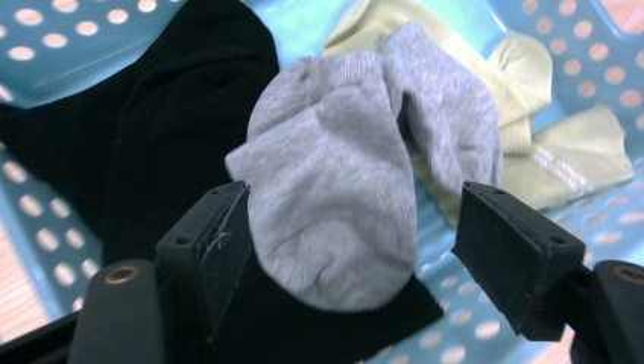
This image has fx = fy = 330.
Q1. Guess how far the surface at (x=199, y=119) is from the lens. No need to be exact. Answer in a sentence.
A1. I'd say 16 cm.

Q2. Judge whether the surface at (x=529, y=182) lies more than 11 cm away from the camera. Write 1 for yes and 0 for no.
A2. 1

Q3. Looking at this photo, what's the depth of the surface at (x=573, y=207)? No need to be exact. Tell me briefly.
A3. Around 16 cm.

